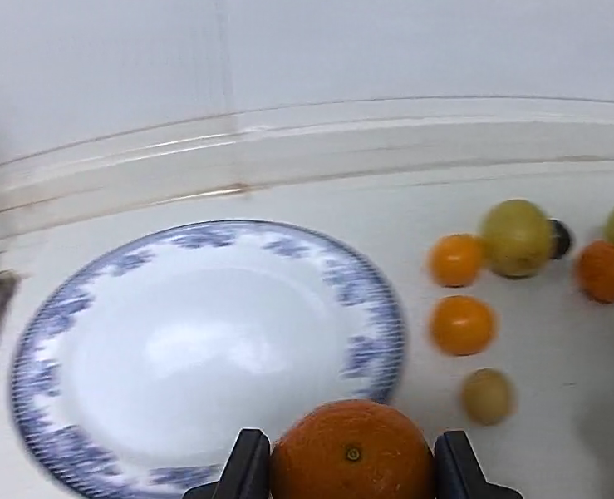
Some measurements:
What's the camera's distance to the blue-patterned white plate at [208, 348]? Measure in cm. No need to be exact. 27 cm
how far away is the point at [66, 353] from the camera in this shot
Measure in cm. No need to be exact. 27 cm
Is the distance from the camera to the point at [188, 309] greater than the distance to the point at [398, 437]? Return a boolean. true
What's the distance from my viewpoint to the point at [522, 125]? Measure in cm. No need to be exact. 44 cm
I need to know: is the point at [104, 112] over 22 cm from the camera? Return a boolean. true
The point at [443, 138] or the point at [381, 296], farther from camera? the point at [443, 138]
